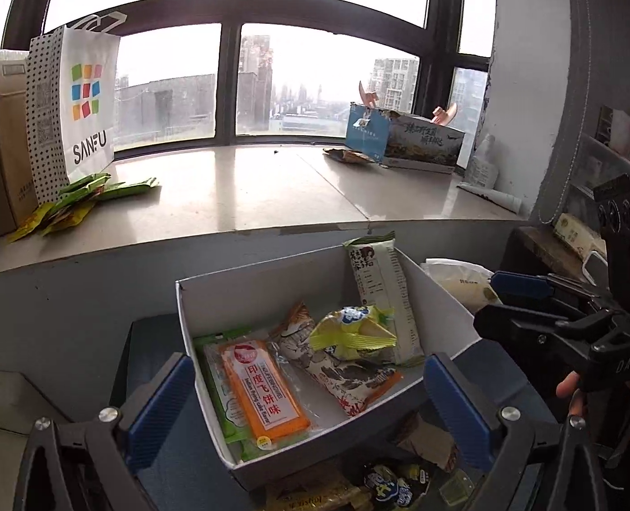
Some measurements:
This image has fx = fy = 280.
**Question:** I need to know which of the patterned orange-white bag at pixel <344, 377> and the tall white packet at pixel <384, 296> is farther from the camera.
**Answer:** tall white packet

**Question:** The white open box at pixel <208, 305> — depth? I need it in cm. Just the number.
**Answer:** 30.9

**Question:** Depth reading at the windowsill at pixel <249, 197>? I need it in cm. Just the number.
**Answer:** 44.8

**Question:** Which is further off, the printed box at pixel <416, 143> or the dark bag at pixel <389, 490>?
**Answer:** printed box

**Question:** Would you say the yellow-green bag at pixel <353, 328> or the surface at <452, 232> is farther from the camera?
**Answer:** surface at <452, 232>

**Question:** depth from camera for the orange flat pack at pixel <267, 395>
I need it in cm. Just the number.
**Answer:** 25.3

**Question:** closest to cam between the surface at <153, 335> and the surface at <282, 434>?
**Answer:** surface at <282, 434>

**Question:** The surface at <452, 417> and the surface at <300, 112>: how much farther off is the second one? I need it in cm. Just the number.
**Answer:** 75.4

